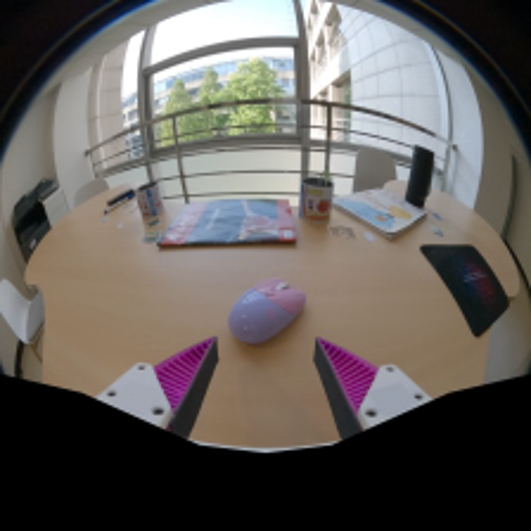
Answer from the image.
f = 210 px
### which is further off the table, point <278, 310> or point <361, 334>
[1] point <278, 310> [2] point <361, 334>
1

